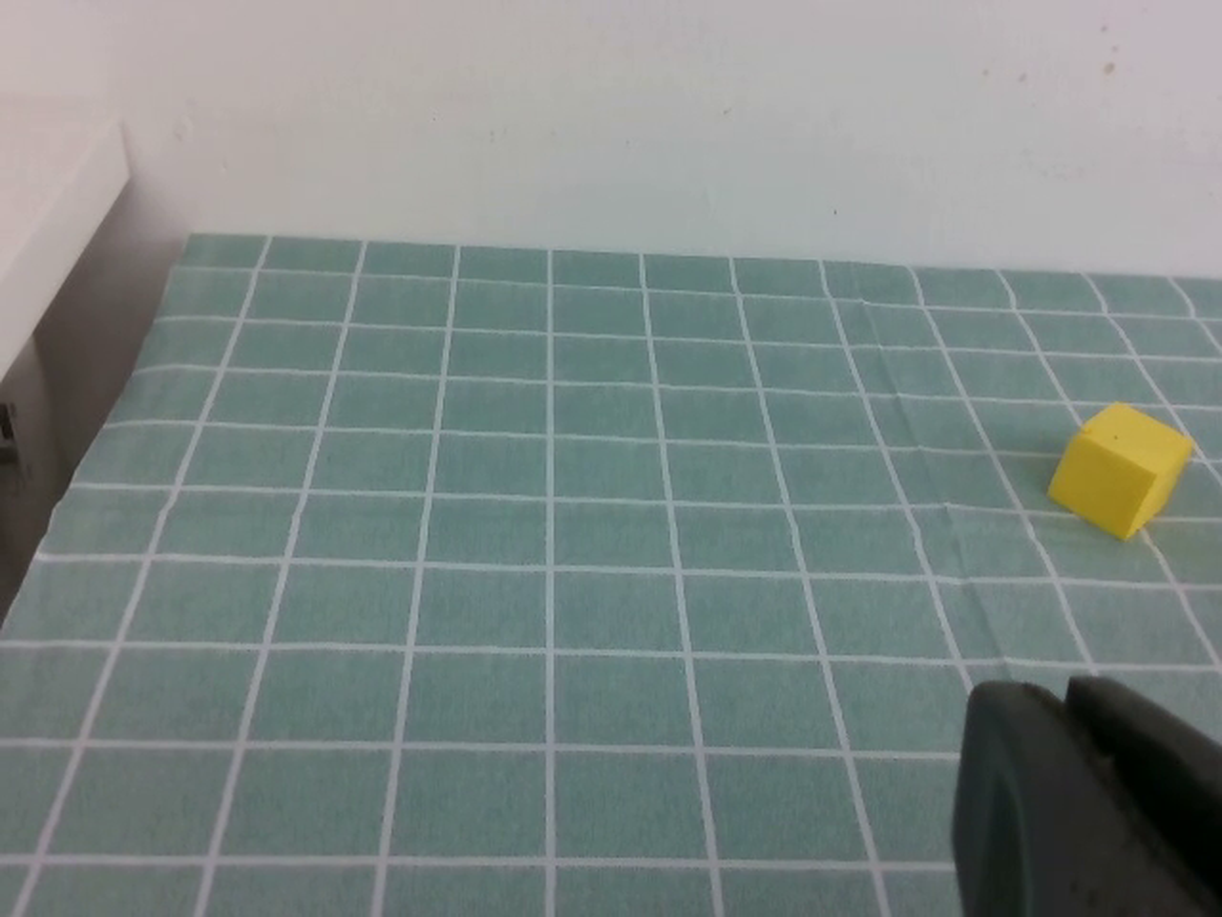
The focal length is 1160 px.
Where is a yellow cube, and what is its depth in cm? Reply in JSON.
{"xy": [1117, 472], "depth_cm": 46.4}
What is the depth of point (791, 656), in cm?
41.0
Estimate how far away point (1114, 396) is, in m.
0.562
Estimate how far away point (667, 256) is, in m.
0.633
